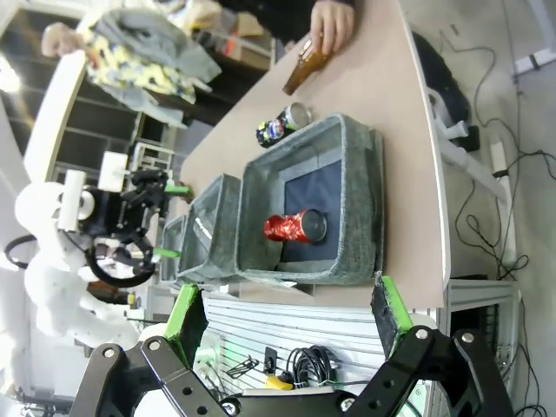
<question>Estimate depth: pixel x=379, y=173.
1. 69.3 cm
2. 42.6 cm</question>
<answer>2.</answer>
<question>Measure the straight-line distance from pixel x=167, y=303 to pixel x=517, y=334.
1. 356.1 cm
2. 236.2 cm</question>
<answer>2.</answer>
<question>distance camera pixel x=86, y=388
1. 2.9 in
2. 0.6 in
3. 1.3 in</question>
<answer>1.</answer>
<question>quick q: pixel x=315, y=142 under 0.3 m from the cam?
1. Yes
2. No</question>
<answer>2.</answer>
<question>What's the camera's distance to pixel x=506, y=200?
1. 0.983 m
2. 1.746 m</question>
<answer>1.</answer>
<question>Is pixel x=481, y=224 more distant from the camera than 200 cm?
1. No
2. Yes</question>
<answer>1.</answer>
